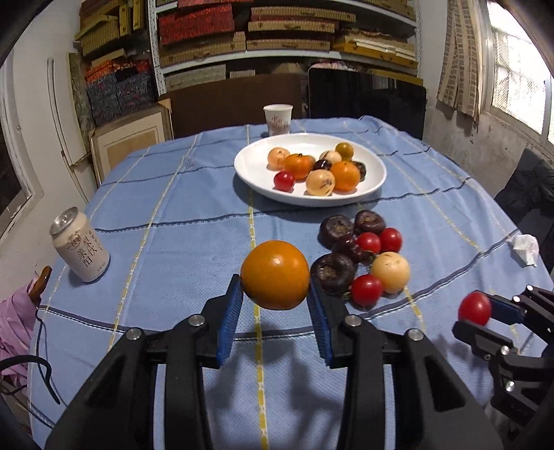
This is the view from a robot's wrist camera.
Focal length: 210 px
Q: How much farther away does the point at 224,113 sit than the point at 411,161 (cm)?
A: 74.3 centimeters
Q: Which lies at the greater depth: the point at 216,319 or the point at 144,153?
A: The point at 144,153
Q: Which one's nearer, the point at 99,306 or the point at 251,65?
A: The point at 99,306
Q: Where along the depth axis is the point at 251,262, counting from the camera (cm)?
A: 10.6 centimeters
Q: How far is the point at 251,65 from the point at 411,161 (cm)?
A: 120.0 centimeters
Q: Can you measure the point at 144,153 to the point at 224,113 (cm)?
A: 78.8 centimeters
